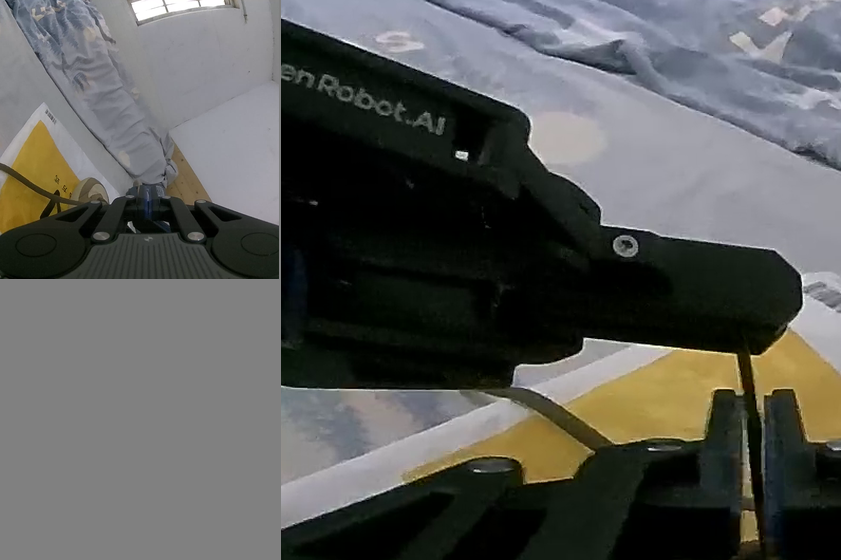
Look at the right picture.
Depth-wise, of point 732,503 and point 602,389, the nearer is point 732,503.
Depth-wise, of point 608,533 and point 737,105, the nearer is point 608,533.
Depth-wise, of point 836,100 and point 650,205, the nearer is point 650,205.
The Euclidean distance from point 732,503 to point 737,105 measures 24.3 inches.
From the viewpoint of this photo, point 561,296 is 6.1 inches away.
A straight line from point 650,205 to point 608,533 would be 17.7 inches long.
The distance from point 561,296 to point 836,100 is 23.9 inches.
